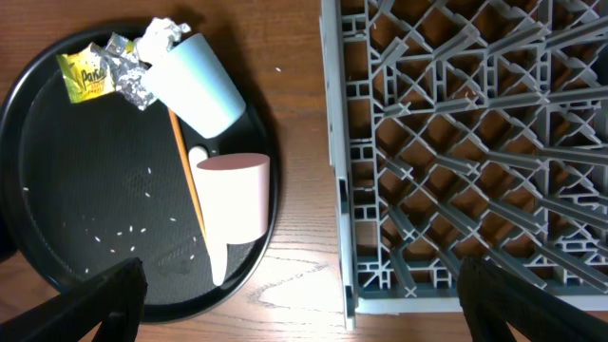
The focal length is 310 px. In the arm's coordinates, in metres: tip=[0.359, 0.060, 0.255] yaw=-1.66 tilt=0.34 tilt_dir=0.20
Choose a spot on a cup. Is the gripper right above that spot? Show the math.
Cup: pixel (186, 80)
Spot straight below the gripper: (325, 175)
Gap right in the image ≈ -0.130 m
Gap up in the image ≈ 0.100 m
Image right, in the arm's axes = (cos(yaw), sin(yaw)) = (cos(-1.66), sin(-1.66)) = (-0.089, -0.996)
Image up, in the arm's axes = (-sin(yaw), cos(yaw)) = (0.996, -0.089)
Move = gap right × image right + gap up × image up = -0.130 × (-0.089, -0.996) + 0.100 × (0.996, -0.089) = (0.111, 0.121) m
Goal = tip + move = (0.359, 0.060) + (0.111, 0.121) = (0.470, 0.181) m
Length of the move = √(0.111² + 0.121²) = 0.164 m
Lined up (within 0.02 m)? 0.164 ≥ 0.02, so no
